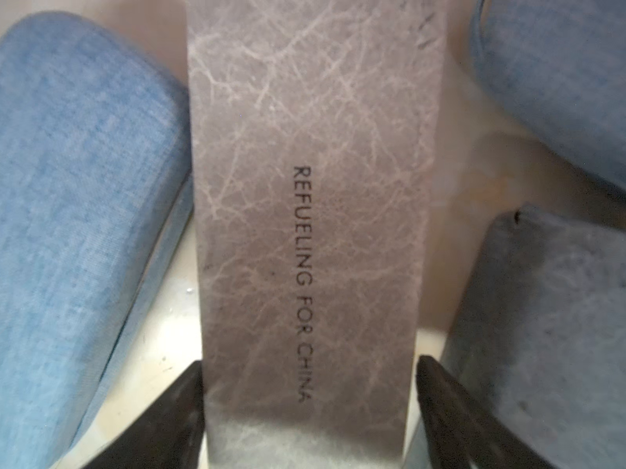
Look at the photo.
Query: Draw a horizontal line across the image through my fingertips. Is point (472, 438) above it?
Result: No.
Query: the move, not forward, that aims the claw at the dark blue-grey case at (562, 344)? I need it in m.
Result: Right: 0.081 m, then up: 0.020 m.
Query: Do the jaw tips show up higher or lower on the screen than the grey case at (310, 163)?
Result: Lower.
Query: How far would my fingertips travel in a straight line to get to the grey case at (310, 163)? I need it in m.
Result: Around 0.072 m.
